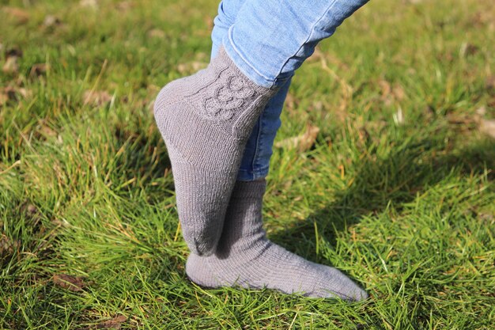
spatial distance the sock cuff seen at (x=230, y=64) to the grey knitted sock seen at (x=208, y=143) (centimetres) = 12.1
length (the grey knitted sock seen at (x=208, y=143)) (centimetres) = 28.1
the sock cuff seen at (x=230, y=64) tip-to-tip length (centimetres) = 9.0
